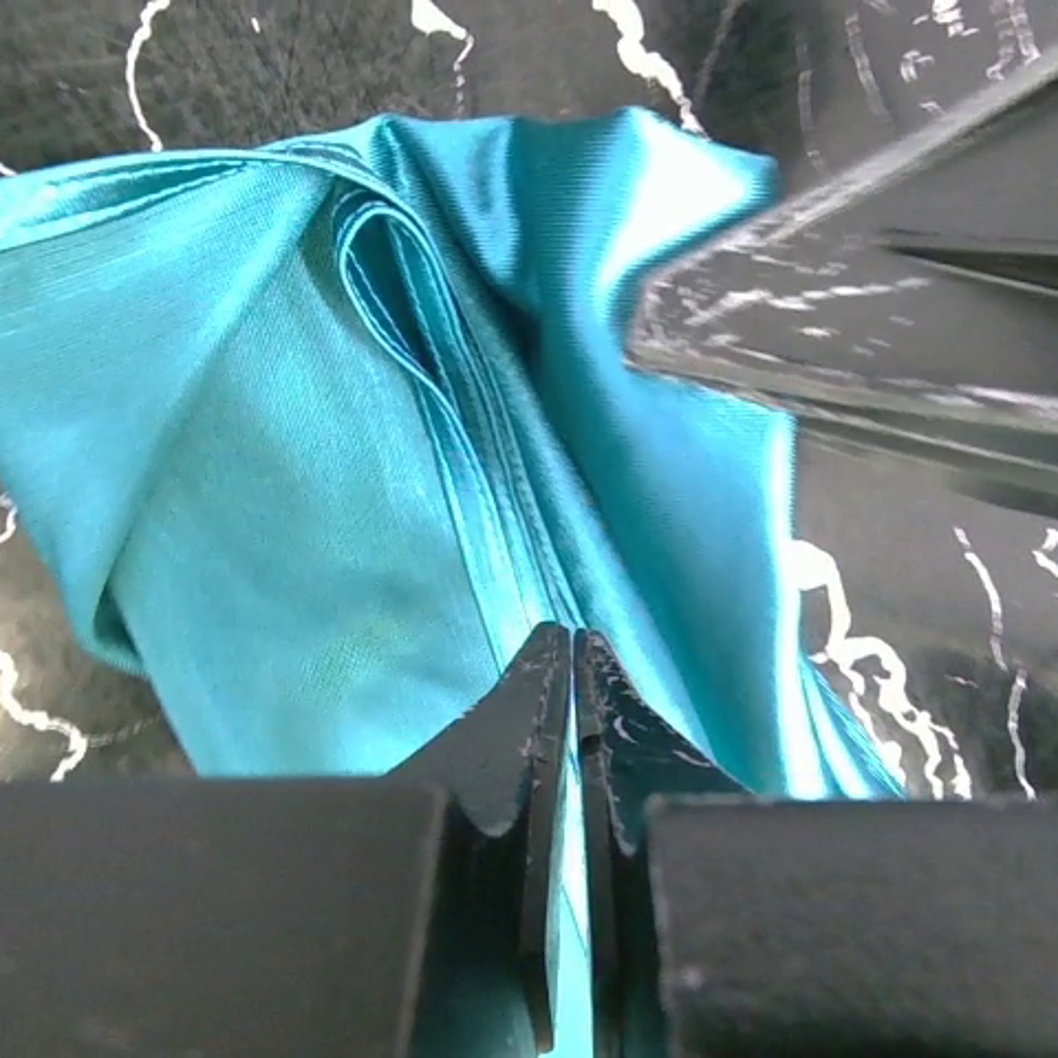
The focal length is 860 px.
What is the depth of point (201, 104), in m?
0.14
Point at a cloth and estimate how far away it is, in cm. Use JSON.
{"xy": [311, 419], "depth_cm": 15.2}
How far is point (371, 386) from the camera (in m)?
0.15
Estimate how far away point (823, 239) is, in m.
0.12
